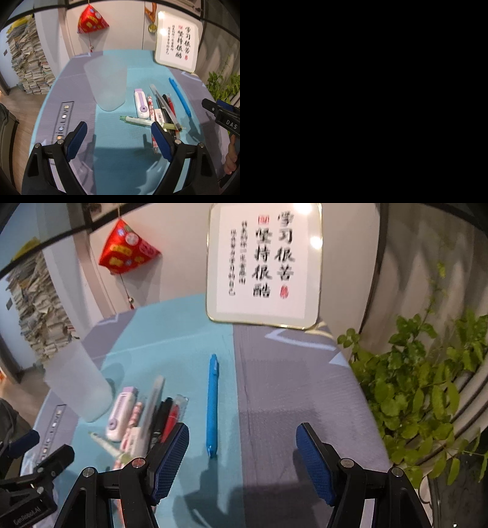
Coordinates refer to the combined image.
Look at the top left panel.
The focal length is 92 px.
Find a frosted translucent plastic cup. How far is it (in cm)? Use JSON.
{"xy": [105, 85], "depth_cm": 14.3}
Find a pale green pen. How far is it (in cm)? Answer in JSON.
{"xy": [141, 120], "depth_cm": 17.5}
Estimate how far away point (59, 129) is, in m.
0.170
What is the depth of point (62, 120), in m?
0.186
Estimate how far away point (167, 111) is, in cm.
18.6
